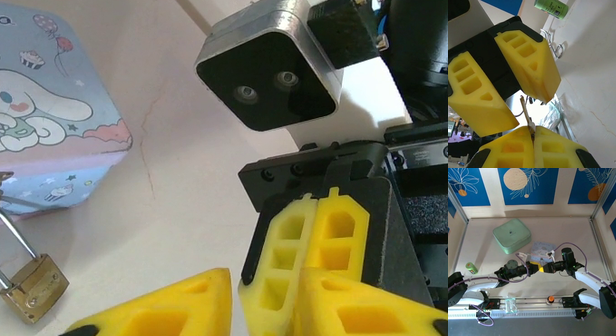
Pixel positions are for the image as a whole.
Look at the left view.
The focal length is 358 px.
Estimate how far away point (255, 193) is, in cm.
16.8
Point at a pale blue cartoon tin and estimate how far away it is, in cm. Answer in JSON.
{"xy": [32, 130], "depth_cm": 19.7}
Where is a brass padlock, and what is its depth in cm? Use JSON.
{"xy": [34, 286], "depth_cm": 20.2}
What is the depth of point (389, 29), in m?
0.183
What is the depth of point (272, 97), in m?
0.129
